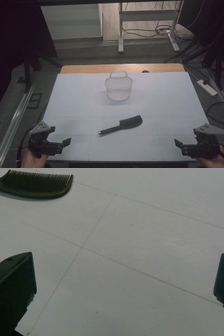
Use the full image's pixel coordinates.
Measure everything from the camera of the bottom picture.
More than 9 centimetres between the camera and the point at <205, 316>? yes
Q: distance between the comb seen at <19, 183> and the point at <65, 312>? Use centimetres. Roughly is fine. 20 centimetres
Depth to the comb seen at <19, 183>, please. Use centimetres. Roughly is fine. 26 centimetres
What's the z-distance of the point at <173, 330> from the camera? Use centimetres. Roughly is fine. 17 centimetres
